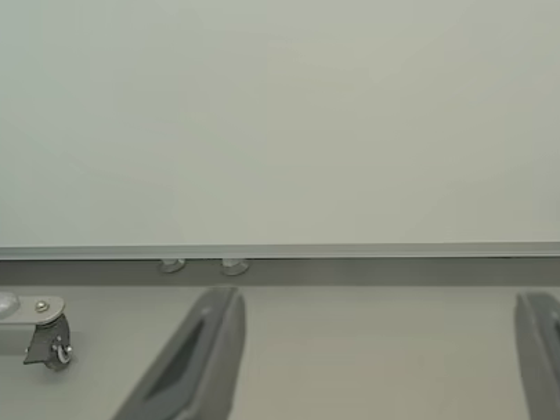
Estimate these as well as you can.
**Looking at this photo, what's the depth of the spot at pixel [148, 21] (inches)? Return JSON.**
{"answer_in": 28.6}

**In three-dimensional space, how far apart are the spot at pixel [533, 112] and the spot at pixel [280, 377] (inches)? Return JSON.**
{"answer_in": 15.7}

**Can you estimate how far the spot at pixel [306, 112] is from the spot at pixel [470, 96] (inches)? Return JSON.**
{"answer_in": 6.9}

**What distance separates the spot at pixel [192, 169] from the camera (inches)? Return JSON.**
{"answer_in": 32.0}

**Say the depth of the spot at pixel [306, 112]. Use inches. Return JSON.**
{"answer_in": 29.2}

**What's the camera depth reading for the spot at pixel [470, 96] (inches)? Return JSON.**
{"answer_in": 27.2}

